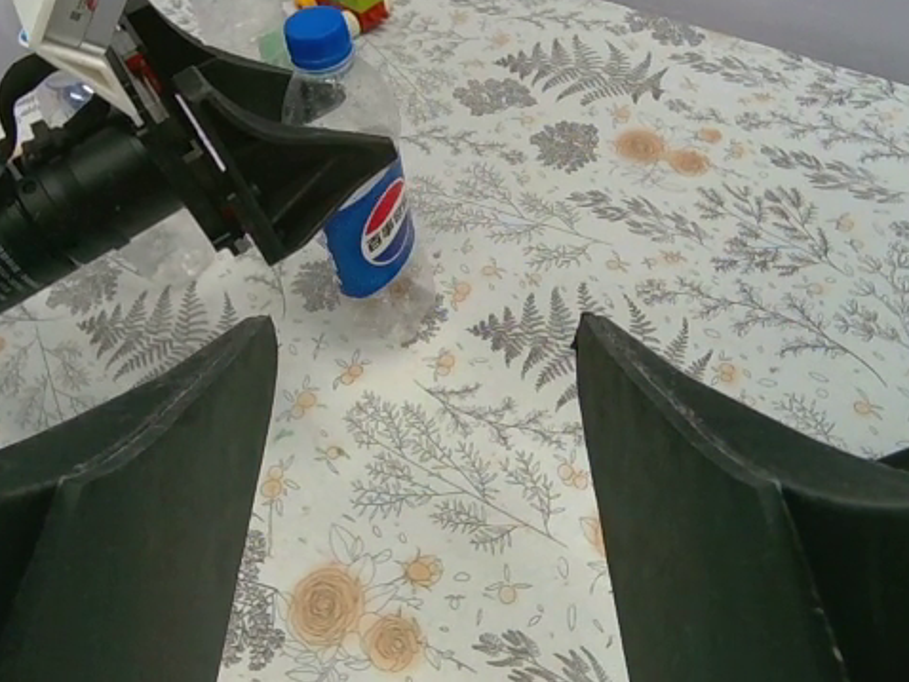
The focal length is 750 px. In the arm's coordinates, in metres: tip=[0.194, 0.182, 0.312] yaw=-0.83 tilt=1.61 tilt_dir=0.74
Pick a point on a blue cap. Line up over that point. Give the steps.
Blue cap: pixel (314, 31)
Spot straight below the gripper: (496, 680)
Error right in the picture ~ -0.061 m
Error up in the picture ~ 0.213 m
Picture right, in the arm's axes = (cos(yaw), sin(yaw)) = (cos(-0.83), sin(-0.83)) = (0.675, -0.738)
Picture up, in the arm's axes = (-sin(yaw), cos(yaw)) = (0.738, 0.675)
Move = error right * picture right + error up * picture up = -0.061 * (0.675, -0.738) + 0.213 * (0.738, 0.675) = (0.116, 0.189) m
New position = tip + move = (0.194, 0.182) + (0.116, 0.189) = (0.310, 0.371) m
Distance to move = sqrt(0.116**2 + 0.189**2) = 0.222 m
Lined up before the move (within 0.02 m)? 0.222 >= 0.02, so no
